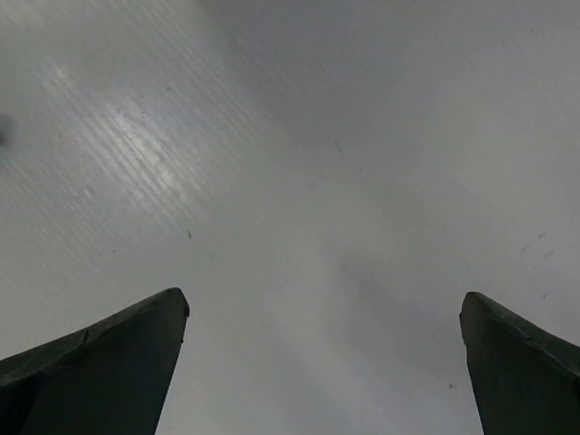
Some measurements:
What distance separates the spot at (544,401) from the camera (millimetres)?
Maybe 83 millimetres.
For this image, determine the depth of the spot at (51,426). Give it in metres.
0.086 metres, roughly.
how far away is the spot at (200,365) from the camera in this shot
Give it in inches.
I'd estimate 10.6 inches.
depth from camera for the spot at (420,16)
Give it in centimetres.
The camera is 23.8 centimetres from the spot at (420,16).
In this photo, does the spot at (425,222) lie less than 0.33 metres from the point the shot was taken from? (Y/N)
Y
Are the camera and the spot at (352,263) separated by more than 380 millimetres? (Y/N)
N
